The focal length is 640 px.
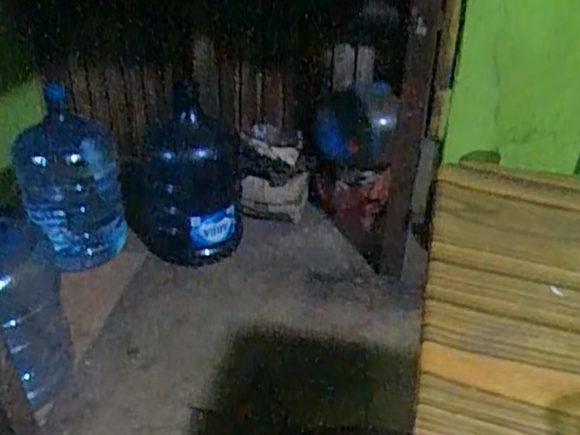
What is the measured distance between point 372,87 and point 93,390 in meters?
0.952

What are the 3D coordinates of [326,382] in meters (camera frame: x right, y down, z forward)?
(0.080, 0.366, 1.428)

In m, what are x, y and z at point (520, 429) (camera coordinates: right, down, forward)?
(0.179, 0.165, 0.508)

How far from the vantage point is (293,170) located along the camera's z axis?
1.762 metres

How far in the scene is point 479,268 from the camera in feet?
2.164

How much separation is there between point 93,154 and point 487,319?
107.9 cm

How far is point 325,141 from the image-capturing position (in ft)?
5.636

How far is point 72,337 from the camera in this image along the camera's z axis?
1.388 m

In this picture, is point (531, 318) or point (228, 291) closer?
point (531, 318)

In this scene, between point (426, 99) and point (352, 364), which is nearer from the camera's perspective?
point (352, 364)

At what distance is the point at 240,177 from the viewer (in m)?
1.770

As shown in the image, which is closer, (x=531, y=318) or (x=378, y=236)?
(x=531, y=318)

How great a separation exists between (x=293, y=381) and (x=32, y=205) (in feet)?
2.389

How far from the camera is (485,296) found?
0.620 meters

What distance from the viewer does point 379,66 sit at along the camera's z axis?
1.510 metres

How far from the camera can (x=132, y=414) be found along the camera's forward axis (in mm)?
1325

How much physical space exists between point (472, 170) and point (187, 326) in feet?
3.076

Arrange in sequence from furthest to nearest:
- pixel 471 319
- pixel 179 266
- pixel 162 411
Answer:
1. pixel 179 266
2. pixel 162 411
3. pixel 471 319

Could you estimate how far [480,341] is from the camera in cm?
57.9

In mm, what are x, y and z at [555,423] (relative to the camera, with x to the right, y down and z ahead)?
(208, 162, 515)

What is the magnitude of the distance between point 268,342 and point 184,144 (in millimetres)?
497

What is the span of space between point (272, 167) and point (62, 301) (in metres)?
0.669

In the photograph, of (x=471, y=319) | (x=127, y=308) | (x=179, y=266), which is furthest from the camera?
(x=179, y=266)
